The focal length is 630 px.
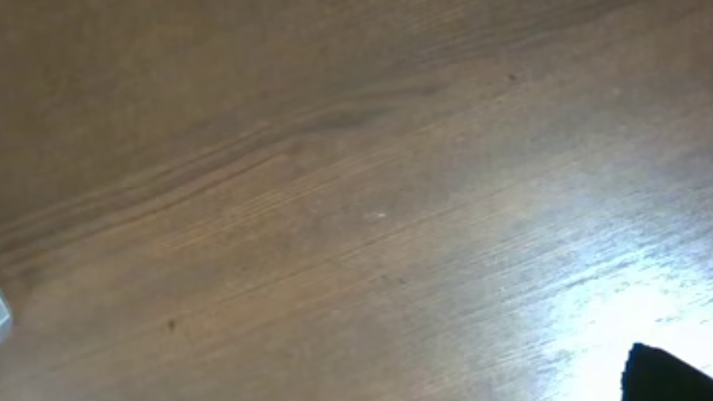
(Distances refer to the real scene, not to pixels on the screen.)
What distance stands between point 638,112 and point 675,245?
0.090 m

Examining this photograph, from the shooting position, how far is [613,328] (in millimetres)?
439

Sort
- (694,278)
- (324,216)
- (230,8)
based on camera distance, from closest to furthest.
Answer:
(230,8)
(324,216)
(694,278)

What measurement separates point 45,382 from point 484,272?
11.93 inches

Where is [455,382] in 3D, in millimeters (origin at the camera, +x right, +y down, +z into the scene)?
(64, 120, 435)

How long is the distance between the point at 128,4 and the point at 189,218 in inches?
5.56

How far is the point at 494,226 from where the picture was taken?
41.9 centimetres

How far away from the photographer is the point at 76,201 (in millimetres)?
388

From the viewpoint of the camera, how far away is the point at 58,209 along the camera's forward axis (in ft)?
1.272

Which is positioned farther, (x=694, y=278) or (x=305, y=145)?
(x=694, y=278)

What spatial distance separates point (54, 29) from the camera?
368mm

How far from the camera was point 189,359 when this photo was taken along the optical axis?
41.4 centimetres

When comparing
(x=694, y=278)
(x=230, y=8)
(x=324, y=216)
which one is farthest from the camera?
(x=694, y=278)

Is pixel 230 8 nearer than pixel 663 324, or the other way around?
pixel 230 8

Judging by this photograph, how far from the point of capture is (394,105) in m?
0.399

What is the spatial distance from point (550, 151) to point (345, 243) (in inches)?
5.60

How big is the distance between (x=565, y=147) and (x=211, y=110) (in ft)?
0.741

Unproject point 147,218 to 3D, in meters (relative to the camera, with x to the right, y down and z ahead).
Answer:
(-0.136, 0.012, 0.395)

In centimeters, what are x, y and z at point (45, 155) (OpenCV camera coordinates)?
(-20.1, -2.9, 38.1)

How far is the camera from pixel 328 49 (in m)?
0.388

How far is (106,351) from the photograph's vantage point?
0.408 meters

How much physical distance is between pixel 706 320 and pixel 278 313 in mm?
280
